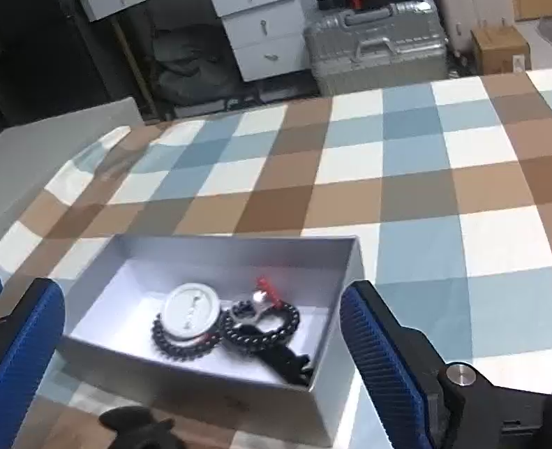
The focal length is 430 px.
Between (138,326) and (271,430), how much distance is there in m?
0.15

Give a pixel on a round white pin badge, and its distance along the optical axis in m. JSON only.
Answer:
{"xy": [191, 310], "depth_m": 0.290}

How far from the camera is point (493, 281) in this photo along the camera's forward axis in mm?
256

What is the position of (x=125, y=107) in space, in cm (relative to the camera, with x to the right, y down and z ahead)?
(-24.6, -19.0, 65.7)

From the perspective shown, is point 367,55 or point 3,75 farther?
point 3,75

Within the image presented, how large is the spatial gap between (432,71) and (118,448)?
1414 mm

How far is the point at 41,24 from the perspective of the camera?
170.2cm

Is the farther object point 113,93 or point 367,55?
point 113,93

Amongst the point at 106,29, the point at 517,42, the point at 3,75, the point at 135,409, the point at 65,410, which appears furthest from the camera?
the point at 3,75

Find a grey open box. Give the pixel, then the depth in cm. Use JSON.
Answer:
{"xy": [193, 396], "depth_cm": 21.1}

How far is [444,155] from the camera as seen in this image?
37.6 cm

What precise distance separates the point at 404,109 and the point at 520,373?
33.8 centimetres

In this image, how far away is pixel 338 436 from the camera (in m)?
0.21

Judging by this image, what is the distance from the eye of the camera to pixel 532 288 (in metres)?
0.24

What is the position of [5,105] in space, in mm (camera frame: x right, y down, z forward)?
(-1627, -693, 2158)

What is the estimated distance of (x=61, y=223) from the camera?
0.48 meters

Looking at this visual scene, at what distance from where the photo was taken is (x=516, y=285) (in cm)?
24.6

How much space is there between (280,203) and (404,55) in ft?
3.69

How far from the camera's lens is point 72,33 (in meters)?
1.71
